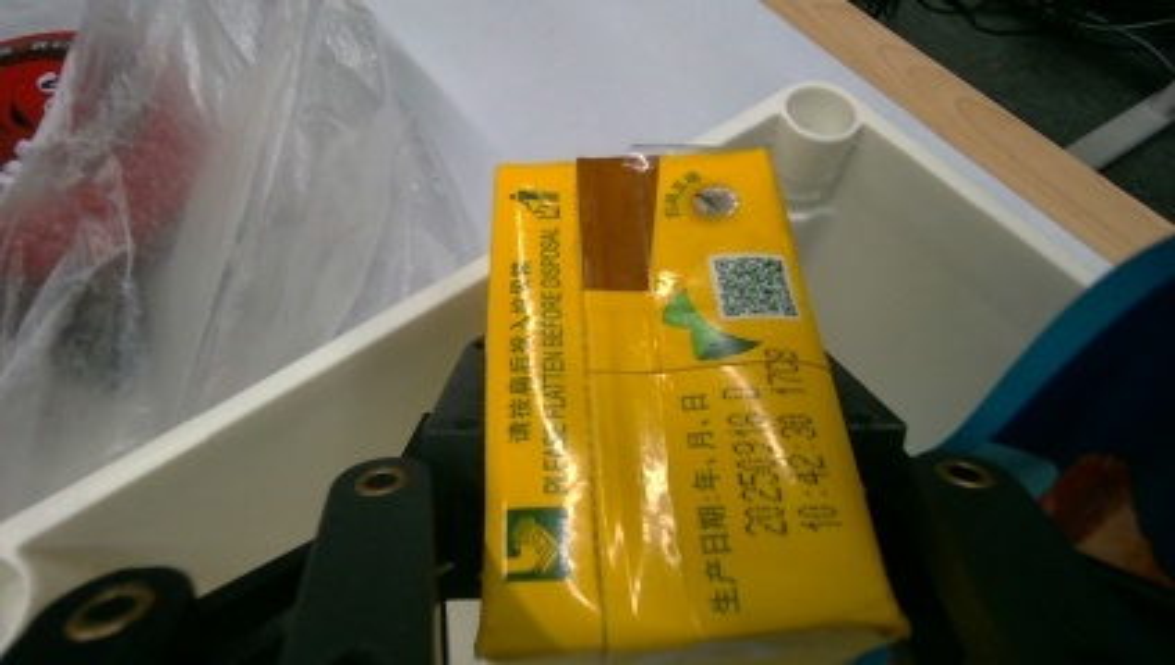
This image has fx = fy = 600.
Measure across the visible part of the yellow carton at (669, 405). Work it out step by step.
True span ~ 4.3 cm
Endpoints: (489, 405), (838, 405)
Span in the image = 838 - 489 = 349 px
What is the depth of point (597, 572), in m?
0.07
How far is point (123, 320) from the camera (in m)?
0.11
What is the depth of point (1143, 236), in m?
0.25
